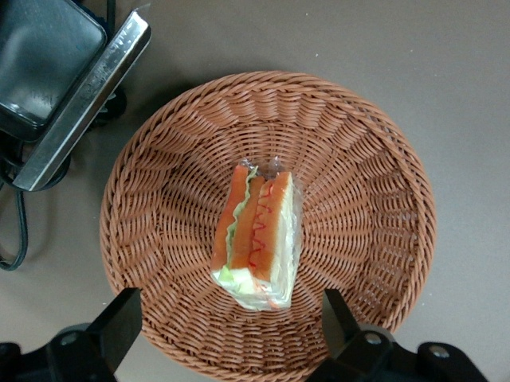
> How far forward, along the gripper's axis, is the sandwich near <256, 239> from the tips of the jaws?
Around 4.9 cm forward.
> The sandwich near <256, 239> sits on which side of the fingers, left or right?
Should be right.
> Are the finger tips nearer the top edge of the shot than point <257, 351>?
Yes.
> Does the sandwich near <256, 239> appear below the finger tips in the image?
No.
